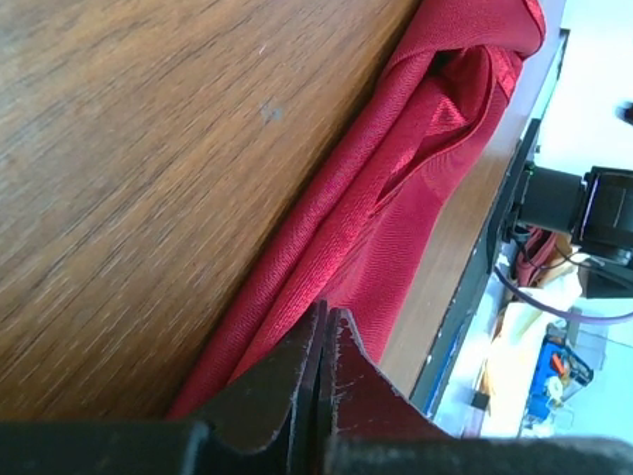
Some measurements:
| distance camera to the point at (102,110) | 74 mm |
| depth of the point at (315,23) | 117 mm |
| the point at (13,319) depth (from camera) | 72 mm |
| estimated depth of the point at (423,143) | 159 mm |
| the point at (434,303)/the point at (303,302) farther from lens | the point at (434,303) |
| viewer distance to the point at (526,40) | 198 mm |
